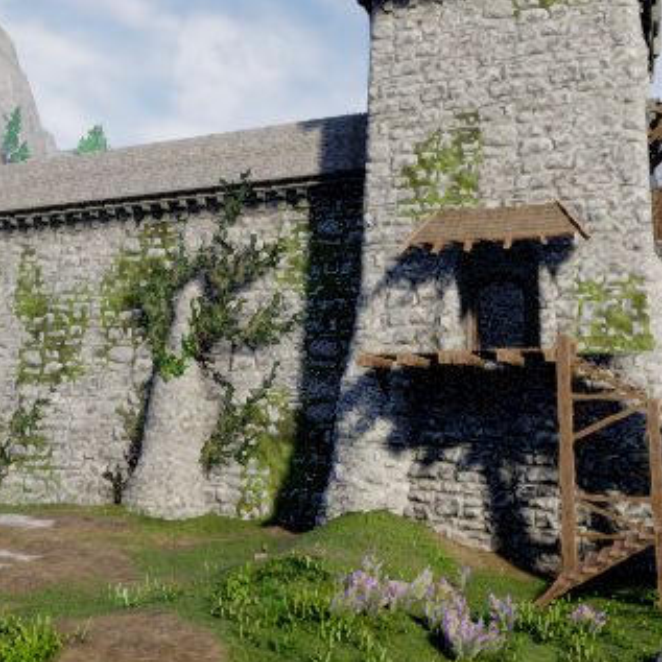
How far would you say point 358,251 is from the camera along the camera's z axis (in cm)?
2703

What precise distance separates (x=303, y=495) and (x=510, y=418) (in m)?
9.41

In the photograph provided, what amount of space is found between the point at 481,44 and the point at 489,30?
62cm

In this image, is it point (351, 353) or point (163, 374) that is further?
point (163, 374)

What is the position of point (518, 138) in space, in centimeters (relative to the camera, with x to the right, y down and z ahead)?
(638, -654, 2137)

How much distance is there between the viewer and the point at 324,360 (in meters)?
27.1

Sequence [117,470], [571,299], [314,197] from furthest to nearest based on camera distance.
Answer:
1. [117,470]
2. [314,197]
3. [571,299]

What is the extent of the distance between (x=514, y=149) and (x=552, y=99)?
212 cm

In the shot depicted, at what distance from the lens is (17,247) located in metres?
35.8

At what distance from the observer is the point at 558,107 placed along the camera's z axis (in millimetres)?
20857

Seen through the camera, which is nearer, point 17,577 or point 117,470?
point 17,577

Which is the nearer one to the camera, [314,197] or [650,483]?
[650,483]

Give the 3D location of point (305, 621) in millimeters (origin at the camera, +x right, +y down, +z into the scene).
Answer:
(-306, 4920, 12316)

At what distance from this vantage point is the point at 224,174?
30.1 meters

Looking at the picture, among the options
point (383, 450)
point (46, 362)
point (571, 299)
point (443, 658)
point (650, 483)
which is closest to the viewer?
point (443, 658)

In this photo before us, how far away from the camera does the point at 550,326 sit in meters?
19.9

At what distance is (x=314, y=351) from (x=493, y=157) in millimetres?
10594

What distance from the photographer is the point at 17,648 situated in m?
10.5

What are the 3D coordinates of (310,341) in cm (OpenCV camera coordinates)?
(-65, 29, 2746)

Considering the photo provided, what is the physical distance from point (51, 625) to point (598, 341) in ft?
49.3

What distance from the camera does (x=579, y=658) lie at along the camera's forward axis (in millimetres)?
11925

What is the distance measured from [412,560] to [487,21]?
18.0 meters

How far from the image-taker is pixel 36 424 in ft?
109
